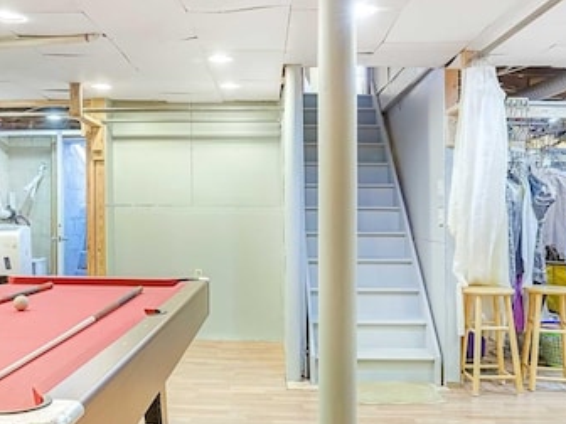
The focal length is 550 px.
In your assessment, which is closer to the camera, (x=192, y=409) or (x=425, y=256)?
(x=192, y=409)

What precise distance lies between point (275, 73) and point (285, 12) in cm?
139

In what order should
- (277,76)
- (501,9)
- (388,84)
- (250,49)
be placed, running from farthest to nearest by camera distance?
1. (388,84)
2. (277,76)
3. (250,49)
4. (501,9)

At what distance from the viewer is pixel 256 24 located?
10.8ft

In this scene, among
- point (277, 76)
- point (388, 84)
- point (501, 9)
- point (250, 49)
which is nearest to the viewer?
point (501, 9)

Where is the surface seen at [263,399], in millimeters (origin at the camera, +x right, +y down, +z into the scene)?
(-137, 1283, 3683)

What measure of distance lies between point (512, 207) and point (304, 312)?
1.69 metres

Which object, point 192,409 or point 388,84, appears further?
point 388,84

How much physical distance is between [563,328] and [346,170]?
3.05 m

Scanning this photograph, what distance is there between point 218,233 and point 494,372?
2.83 m

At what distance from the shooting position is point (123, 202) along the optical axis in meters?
5.58

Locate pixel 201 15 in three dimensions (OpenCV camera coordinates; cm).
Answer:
(-47, -110, 311)

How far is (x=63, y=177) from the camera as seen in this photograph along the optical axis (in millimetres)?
6653

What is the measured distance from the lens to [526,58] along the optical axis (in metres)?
4.03

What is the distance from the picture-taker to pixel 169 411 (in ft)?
11.1

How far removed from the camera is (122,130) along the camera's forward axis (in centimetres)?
558

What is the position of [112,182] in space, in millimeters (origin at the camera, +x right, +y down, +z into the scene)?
(-1776, -303, 5562)

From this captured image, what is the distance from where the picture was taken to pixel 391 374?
13.3 feet

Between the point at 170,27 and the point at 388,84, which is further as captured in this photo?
the point at 388,84

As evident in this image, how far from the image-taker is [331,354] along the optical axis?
1.67 metres

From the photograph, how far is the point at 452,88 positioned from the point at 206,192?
103 inches

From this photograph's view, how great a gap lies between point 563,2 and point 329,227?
2192 mm

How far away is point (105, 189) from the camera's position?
5.47 meters
